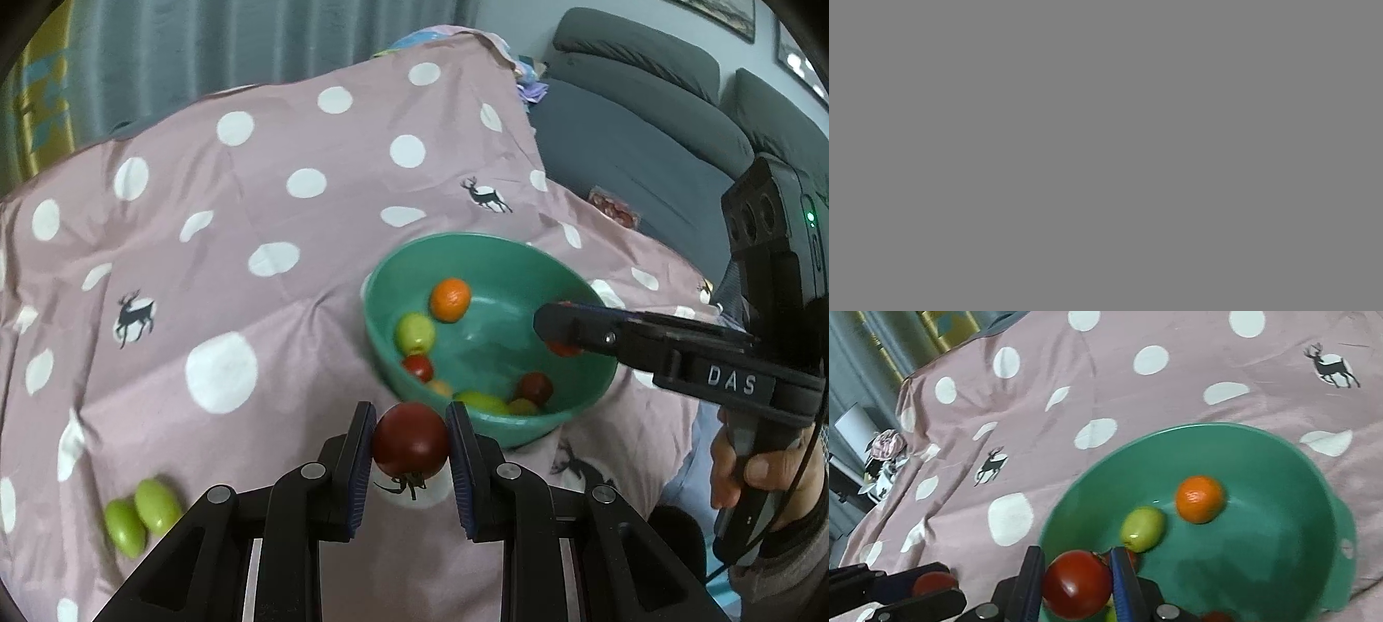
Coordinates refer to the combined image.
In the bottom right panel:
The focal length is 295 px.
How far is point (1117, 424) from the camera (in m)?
0.43
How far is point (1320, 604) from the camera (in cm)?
9.5
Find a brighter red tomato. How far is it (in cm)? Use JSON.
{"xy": [1073, 592], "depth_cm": 10.7}
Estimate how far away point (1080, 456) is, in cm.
41.4
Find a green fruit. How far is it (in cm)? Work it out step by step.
Location: (1142, 528)
Endpoints: (1124, 520), (1161, 538)
Size in the image = sqrt((1161 - 1124)^2 + (538 - 520)^2) = 41 px
Physical size ≈ 3.7 cm
Depth = focal length * physical size / size in the image = 295 * 3.7 / 41 = 26.6 cm
